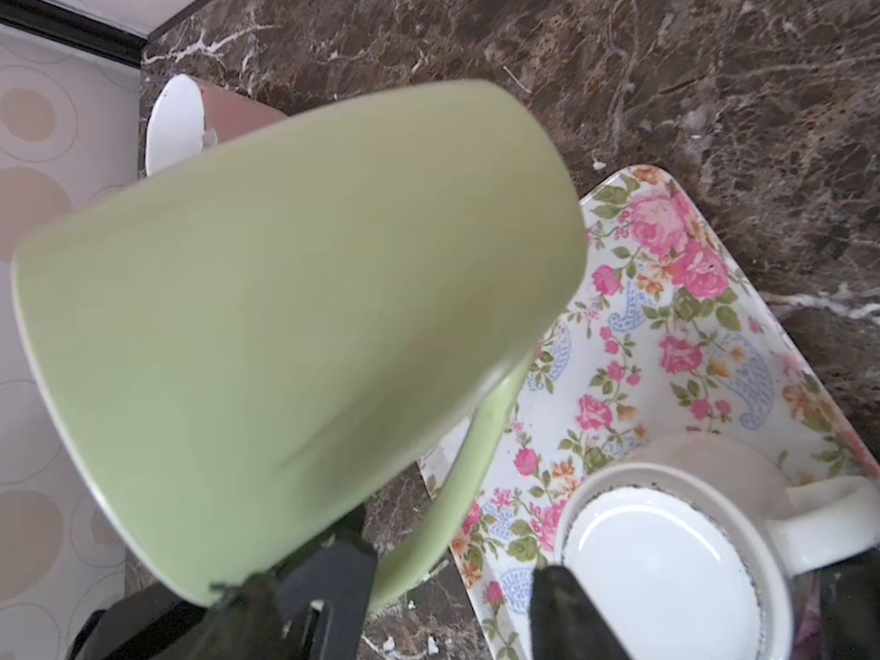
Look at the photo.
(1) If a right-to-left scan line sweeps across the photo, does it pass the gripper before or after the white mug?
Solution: after
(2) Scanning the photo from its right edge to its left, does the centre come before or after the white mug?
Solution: after
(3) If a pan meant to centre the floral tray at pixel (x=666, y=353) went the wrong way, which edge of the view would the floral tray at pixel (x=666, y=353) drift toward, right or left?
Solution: right
